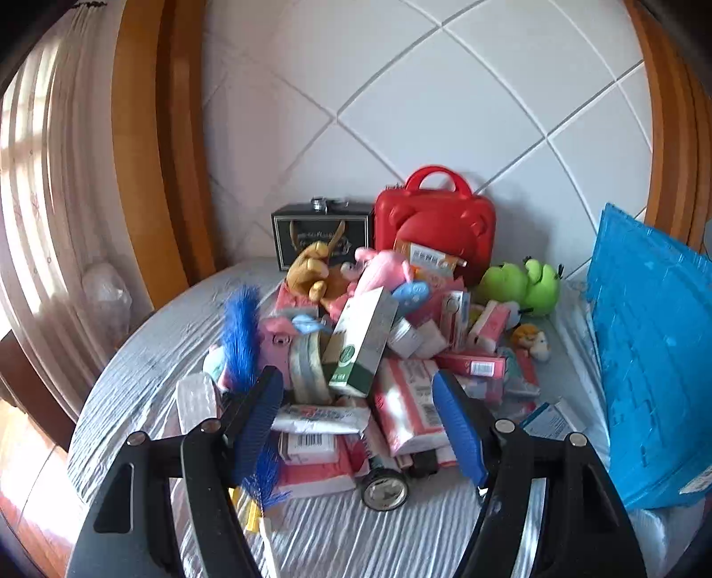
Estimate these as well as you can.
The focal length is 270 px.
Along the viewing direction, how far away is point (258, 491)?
22.0 centimetres

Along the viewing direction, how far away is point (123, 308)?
98.2 centimetres

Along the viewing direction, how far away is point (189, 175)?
65.5 centimetres

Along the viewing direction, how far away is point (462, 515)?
22.9 centimetres

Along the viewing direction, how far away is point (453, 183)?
61.1 centimetres

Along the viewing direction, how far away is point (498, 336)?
37.9 centimetres

